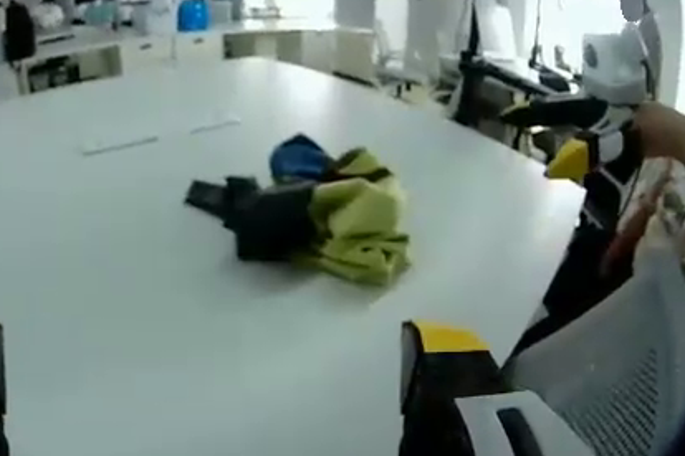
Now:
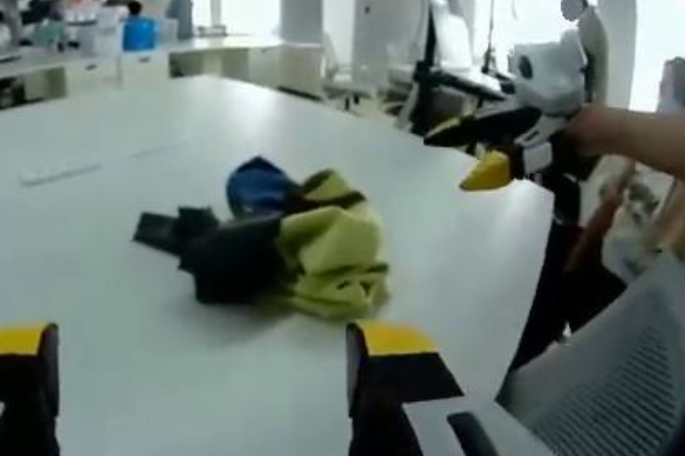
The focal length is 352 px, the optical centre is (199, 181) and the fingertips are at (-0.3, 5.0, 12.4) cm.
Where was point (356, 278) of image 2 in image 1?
[377, 244]
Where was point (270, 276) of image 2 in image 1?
[303, 239]
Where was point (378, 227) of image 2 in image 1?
[399, 200]
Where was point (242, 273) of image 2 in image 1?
[278, 234]
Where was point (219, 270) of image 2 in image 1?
[258, 232]
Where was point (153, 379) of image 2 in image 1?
[193, 325]
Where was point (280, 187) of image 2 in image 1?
[318, 162]
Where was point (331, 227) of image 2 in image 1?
[357, 197]
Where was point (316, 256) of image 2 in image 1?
[343, 223]
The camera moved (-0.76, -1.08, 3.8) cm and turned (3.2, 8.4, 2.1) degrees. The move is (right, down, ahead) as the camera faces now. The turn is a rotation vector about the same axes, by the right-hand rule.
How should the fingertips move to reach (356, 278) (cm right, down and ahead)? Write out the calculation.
In image 1: (377, 244)
Lens distortion: too large to triangulate
Estimated depth ≈ 24.9 cm
Right of the camera ≈ 12.3 cm
Down from the camera ≈ 7.7 cm
Offset = (right, down, depth) - fingertips = (12.3, 7.7, 24.9) - (-0.3, 5.0, 12.4) = (12.6, 2.7, 12.5) cm
Between the fingers? no
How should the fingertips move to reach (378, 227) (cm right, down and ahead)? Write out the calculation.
In image 1: (399, 200)
Lens distortion: too large to triangulate
Estimated depth ≈ 25.3 cm
Right of the camera ≈ 14.2 cm
Down from the camera ≈ 3.7 cm
Offset = (right, down, depth) - fingertips = (14.2, 3.7, 25.3) - (-0.3, 5.0, 12.4) = (14.5, -1.3, 12.9) cm
Between the fingers? no
